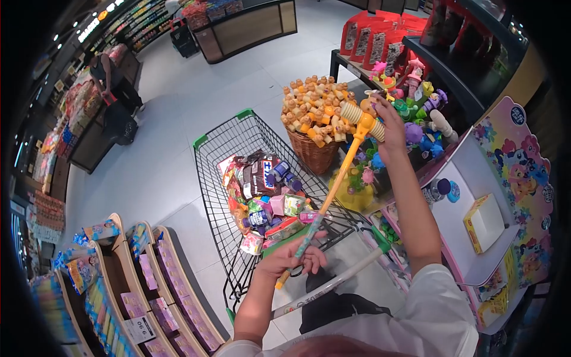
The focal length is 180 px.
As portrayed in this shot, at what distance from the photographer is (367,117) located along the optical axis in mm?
322

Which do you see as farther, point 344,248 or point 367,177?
point 344,248

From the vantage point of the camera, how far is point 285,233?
2.582ft

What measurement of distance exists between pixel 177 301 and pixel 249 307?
1.079m

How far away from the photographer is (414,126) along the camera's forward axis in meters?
0.386

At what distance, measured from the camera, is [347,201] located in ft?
4.308

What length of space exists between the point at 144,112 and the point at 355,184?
271.2 cm

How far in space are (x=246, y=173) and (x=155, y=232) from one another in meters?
1.047

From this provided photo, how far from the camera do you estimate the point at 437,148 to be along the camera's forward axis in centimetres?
41.9

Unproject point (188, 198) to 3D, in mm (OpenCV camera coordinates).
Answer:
(-960, 135, 1569)

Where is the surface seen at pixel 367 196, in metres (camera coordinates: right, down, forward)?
(0.598, 0.086, 1.303)

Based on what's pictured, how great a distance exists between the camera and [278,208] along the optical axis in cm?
83.7

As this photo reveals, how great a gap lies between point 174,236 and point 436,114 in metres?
1.836

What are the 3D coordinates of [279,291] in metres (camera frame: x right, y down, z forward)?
(-0.071, 0.815, 1.222)

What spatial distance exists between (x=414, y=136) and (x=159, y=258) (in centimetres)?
164.7

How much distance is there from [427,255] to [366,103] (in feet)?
1.104

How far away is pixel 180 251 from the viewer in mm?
1300

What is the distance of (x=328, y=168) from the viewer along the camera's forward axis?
4.442 ft

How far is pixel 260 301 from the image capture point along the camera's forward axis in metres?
0.371
